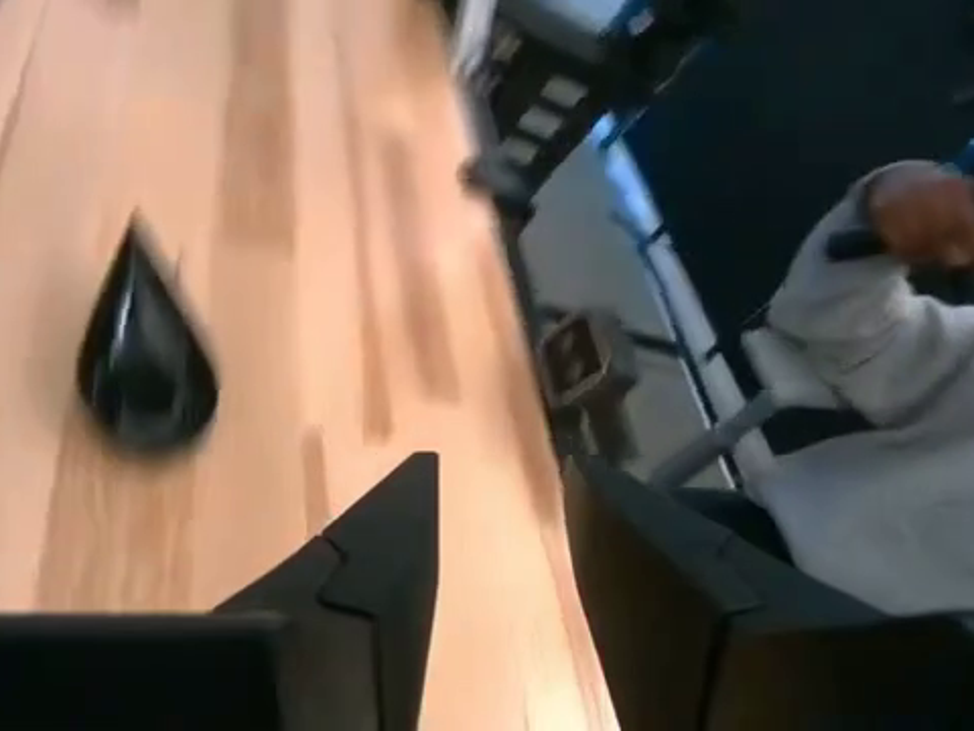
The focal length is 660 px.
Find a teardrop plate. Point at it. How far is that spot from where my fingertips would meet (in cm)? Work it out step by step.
Where the fingertips would meet: pixel (507, 487), depth ≈ 11.0 cm
Teardrop plate: pixel (143, 366), depth ≈ 24.9 cm
Forward = object depth − fingertip depth = 24.9 − 11.0 = 13.9 cm
Right of the fingertips ≈ -12.6 cm
Down from the fingertips ≈ -2.1 cm
Total distance = √(forward² + right² + down²) = √(13.9² + (-12.6)² + (-2.1)²) = 18.9 cm
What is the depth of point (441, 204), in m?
0.430
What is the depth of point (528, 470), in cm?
34.2
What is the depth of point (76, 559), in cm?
21.3
